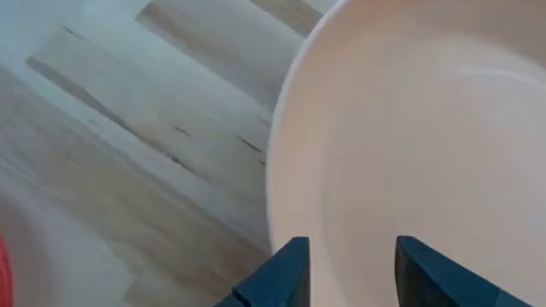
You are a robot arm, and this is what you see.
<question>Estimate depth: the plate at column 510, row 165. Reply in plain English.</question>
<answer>The plate at column 510, row 165 has a depth from the camera of 218 mm.</answer>
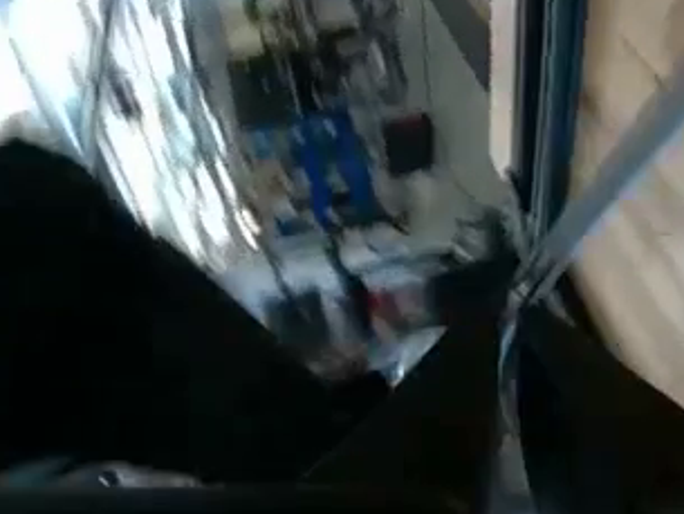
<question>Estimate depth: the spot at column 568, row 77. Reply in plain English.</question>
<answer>The spot at column 568, row 77 has a depth from the camera of 462 mm.</answer>
